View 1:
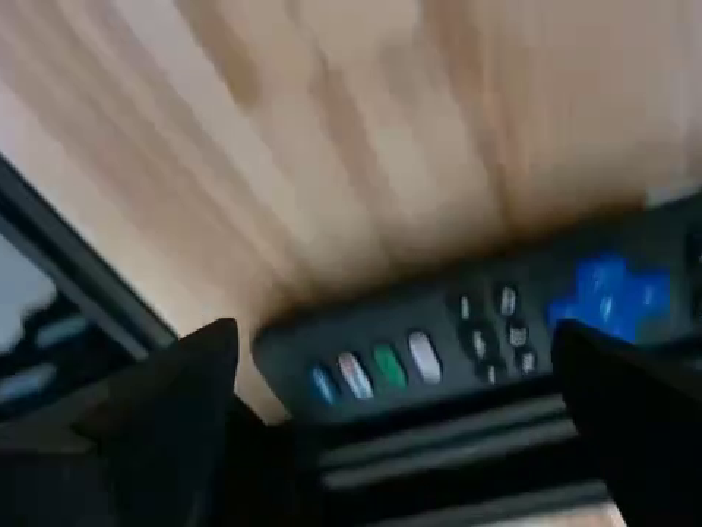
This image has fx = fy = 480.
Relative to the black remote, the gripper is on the left.
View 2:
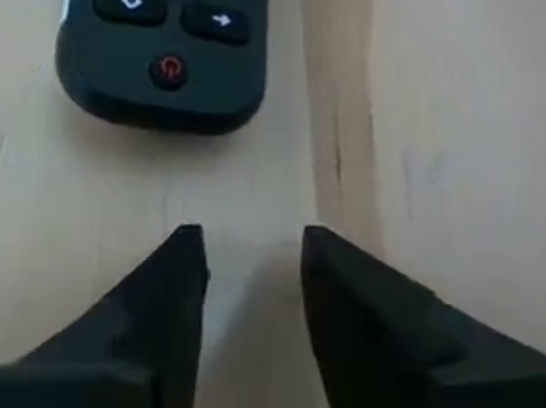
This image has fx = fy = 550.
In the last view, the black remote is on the left.
